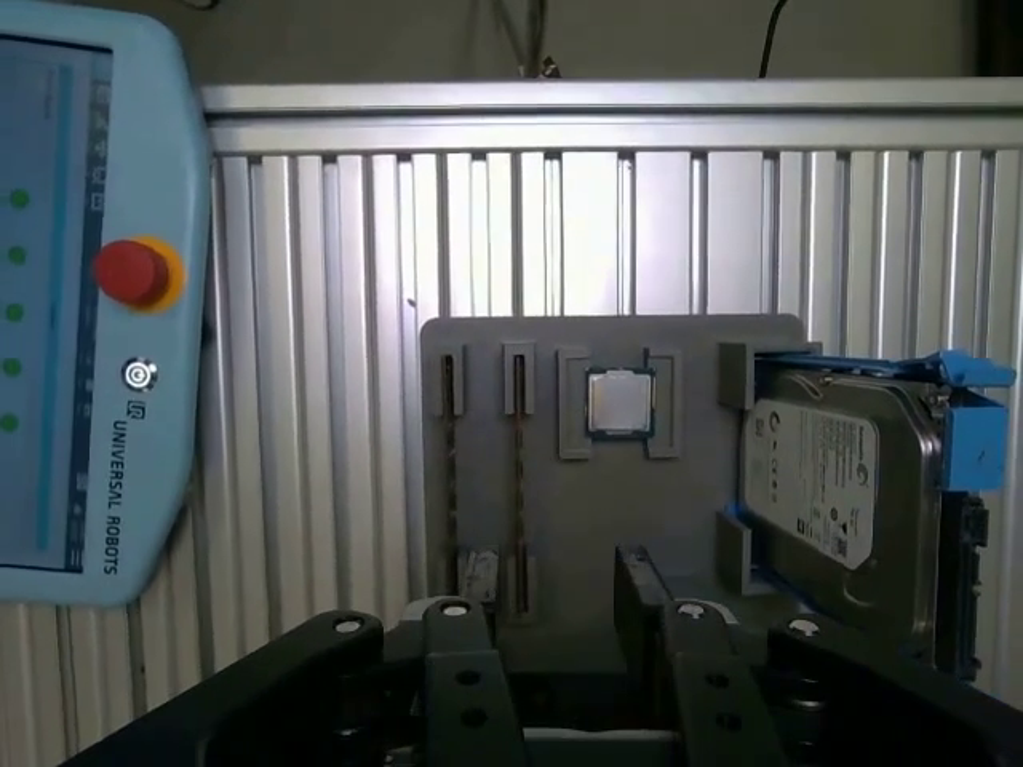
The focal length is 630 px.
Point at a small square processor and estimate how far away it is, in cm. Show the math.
Pixel: (614, 401)
Endpoints: (620, 369), (620, 435)
Size in the image = 435 - 369 = 66 px
Actual size ~ 3.4 cm
Depth = focal length * actual size / size in the image = 630 * 3.4 / 66 = 32.5 cm
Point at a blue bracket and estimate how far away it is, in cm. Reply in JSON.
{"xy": [975, 445], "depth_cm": 19.2}
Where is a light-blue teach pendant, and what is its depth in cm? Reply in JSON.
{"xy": [82, 320], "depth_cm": 31.2}
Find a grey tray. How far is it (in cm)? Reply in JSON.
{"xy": [478, 358], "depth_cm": 33.6}
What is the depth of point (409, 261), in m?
0.34
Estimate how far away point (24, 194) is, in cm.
30.7
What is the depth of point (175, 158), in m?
0.30
